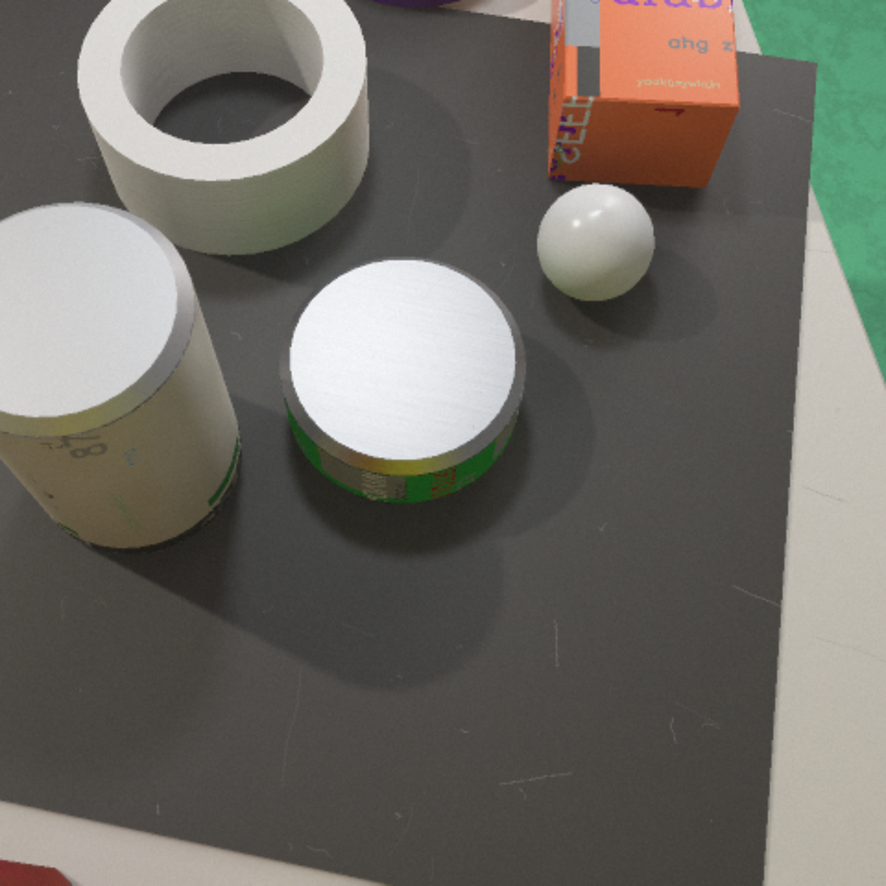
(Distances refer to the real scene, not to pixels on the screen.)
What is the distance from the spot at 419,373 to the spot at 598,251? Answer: 8 centimetres
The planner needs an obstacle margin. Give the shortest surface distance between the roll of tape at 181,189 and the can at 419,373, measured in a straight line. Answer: 4 centimetres
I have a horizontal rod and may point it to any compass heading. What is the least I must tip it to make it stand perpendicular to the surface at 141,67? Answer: 0 deg
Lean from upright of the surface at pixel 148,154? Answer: 90 deg
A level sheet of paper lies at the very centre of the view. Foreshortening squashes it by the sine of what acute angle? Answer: 67 deg
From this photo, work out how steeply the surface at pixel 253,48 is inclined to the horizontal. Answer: 90 deg
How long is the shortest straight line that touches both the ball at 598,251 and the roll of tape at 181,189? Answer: 8 centimetres
